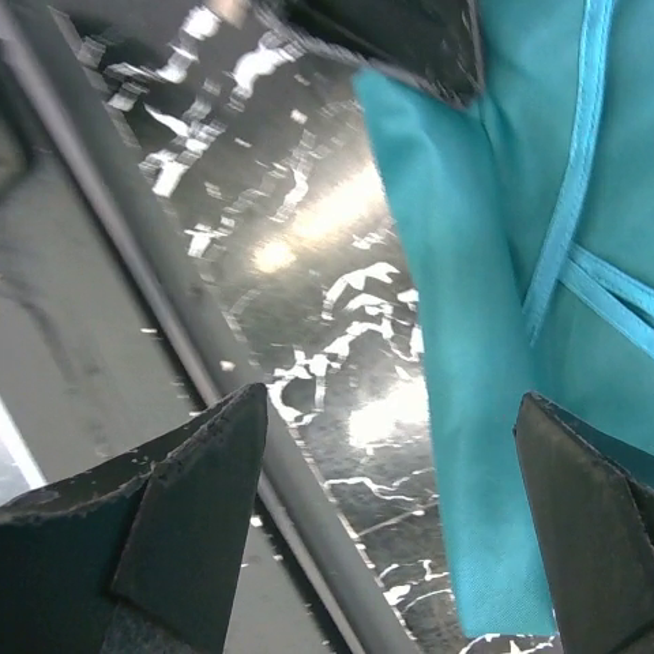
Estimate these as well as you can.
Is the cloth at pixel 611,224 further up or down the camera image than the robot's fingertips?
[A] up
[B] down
A
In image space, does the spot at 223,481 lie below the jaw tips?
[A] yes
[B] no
A
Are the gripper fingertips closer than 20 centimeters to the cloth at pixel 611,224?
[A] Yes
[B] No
A
